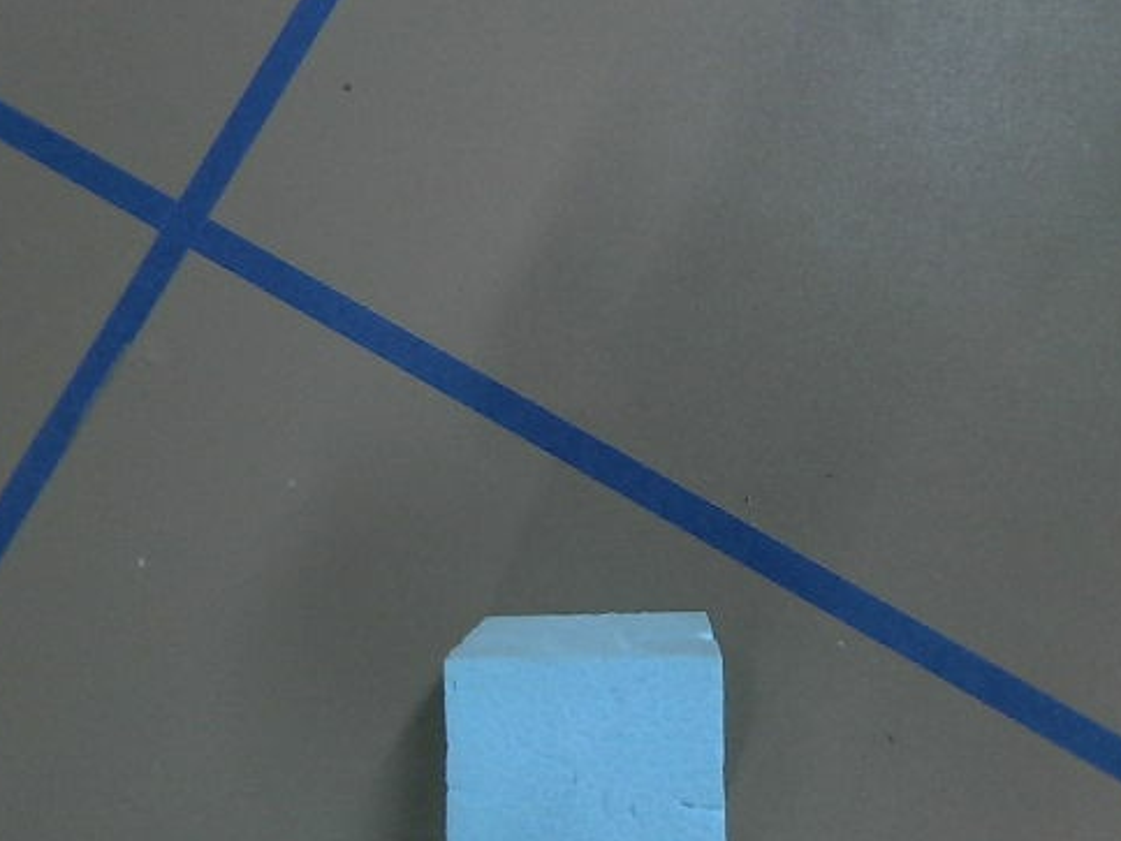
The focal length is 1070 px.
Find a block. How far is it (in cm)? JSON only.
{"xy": [582, 719], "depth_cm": 22.1}
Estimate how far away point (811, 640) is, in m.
0.278
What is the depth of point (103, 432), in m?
0.295
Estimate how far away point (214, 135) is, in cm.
30.0
